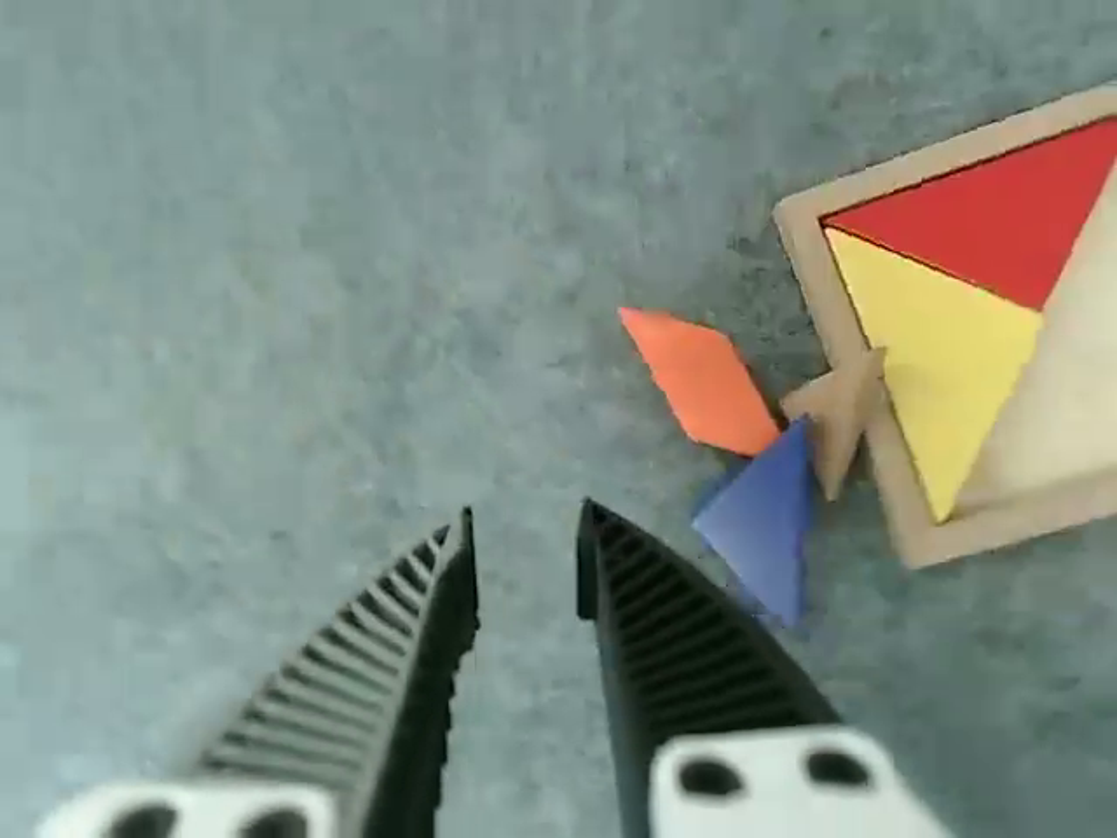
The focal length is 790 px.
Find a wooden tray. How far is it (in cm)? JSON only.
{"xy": [943, 159], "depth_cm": 24.5}
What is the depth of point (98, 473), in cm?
27.9
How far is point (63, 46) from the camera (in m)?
0.32
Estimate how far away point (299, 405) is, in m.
0.27
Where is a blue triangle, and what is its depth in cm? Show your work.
Position in the image: (763, 515)
Edges: (693, 517), (810, 523)
Size in pixels = sqrt((810 - 693)^2 + (523 - 517)^2) = 117 px
True size ≈ 3.4 cm
Distance from the camera = focal length * true size / size in pixels = 790 * 3.4 / 117 = 23.0 cm
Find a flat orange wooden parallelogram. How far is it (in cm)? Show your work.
Position in the image: (700, 377)
Edges: (666, 312), (745, 456)
Size in pixels = sqrt((745 - 666)^2 + (456 - 312)^2) = 164 px
True size ≈ 5.0 cm
Distance from the camera = focal length * true size / size in pixels = 790 * 5.0 / 164 = 24.1 cm
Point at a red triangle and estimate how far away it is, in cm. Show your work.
Position in the image: (1002, 210)
Edges: (967, 167), (1014, 300)
Size in pixels = sqrt((1014 - 967)^2 + (300 - 167)^2) = 141 px
True size ≈ 4.4 cm
Distance from the camera = focal length * true size / size in pixels = 790 * 4.4 / 141 = 24.7 cm
